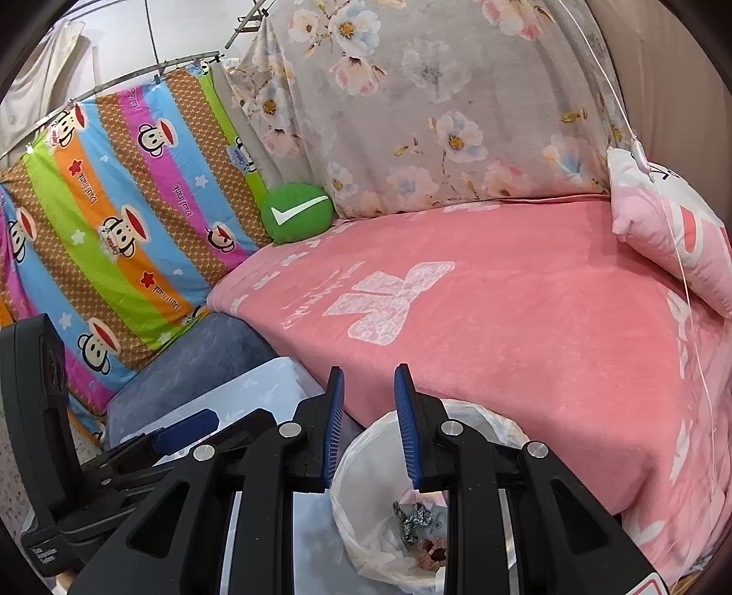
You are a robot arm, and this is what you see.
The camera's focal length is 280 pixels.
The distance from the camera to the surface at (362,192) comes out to 112.2 cm.
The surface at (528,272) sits 47.3 cm from the camera.
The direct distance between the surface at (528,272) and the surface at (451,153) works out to 51.8 cm.
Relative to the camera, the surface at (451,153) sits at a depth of 77.5 cm.
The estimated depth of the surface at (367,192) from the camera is 111.5 cm.
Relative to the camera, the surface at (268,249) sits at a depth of 129.1 cm.
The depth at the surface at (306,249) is 110.0 cm.
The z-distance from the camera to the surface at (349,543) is 23.2 cm.
